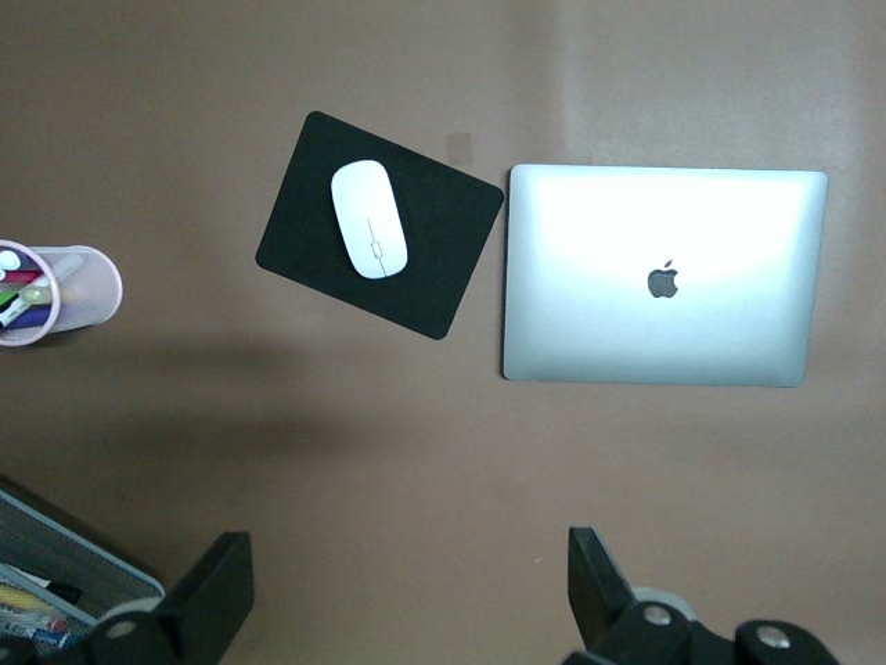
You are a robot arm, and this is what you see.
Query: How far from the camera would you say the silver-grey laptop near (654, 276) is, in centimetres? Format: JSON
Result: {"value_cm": 52.2}
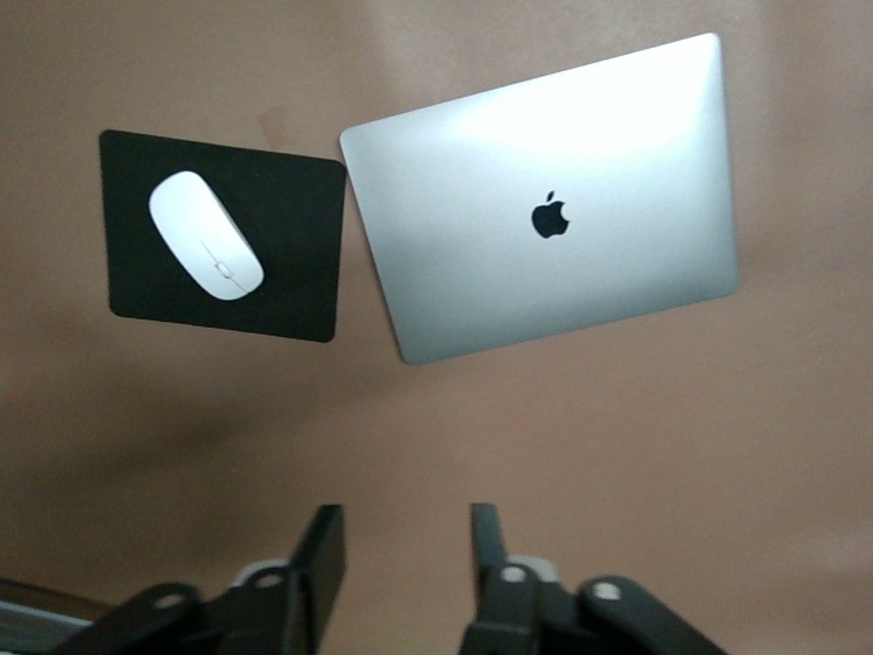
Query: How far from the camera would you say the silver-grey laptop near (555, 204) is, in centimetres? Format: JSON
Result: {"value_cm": 43.9}
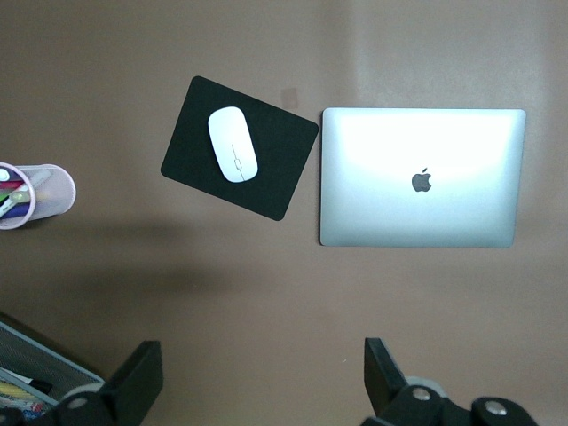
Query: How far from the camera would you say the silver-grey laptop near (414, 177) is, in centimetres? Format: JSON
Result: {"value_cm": 52.2}
